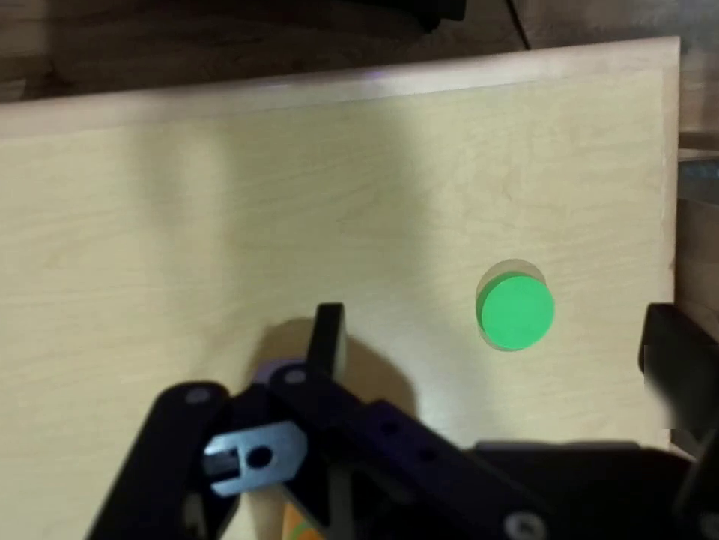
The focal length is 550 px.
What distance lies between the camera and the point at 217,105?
446 millimetres

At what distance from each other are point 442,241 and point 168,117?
24.8cm

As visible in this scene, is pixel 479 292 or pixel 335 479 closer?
pixel 335 479

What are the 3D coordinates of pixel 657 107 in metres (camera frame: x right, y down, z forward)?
(0.269, -0.146, 0.481)

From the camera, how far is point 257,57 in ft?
3.839

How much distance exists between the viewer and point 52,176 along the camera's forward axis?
0.448m

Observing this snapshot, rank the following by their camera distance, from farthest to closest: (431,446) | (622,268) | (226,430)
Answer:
(622,268) > (226,430) > (431,446)

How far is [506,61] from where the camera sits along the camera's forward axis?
1.522 feet

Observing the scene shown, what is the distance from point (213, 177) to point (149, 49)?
0.845 meters

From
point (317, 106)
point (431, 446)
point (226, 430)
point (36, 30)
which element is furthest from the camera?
point (36, 30)

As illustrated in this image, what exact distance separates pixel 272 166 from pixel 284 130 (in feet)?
0.100

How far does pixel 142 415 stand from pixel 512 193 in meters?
0.383

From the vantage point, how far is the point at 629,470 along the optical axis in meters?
0.089

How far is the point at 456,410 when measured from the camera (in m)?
0.527

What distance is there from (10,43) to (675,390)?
4.394 ft

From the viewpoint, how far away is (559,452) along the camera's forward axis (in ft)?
0.310

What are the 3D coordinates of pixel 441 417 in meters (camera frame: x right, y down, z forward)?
(0.080, 0.142, 0.527)

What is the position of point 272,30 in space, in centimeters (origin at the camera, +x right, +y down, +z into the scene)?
(-18.0, -50.0, 116.2)

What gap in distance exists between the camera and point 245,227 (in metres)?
0.470

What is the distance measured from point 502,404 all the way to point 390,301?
0.156 meters

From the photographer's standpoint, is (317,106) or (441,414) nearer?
(317,106)

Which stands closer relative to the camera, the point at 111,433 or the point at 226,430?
the point at 226,430

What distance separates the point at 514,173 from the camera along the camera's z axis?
48.2 centimetres
